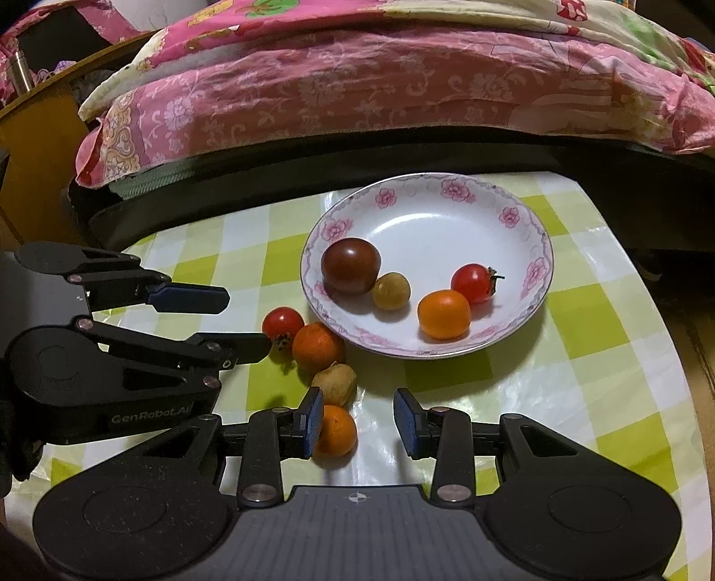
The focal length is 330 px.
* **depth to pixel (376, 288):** 22 cm
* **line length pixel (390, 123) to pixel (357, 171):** 6 cm
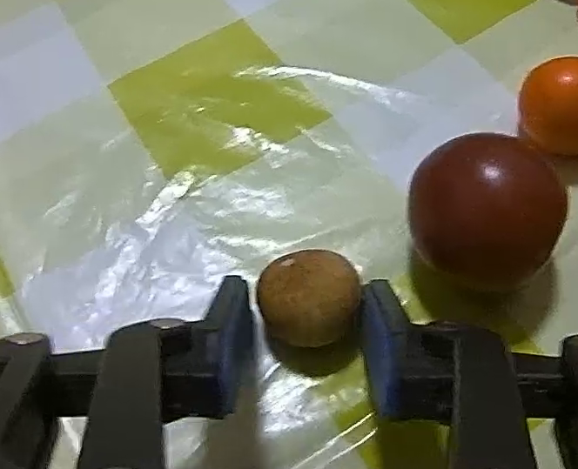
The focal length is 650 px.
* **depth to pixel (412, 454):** 16 cm
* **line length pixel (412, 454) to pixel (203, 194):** 10 cm
